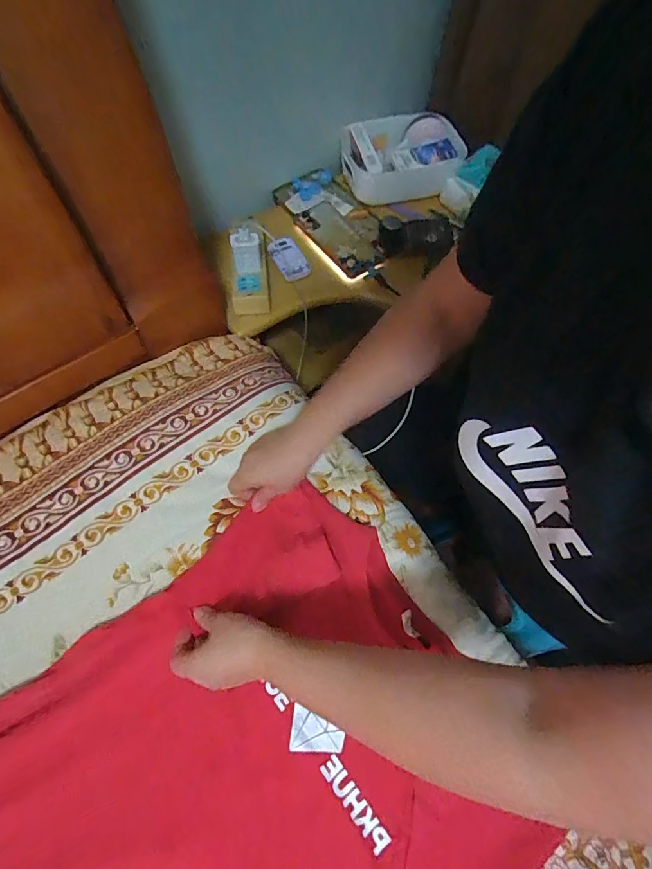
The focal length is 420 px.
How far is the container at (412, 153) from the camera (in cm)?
75.7
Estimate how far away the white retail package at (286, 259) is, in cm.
68.5
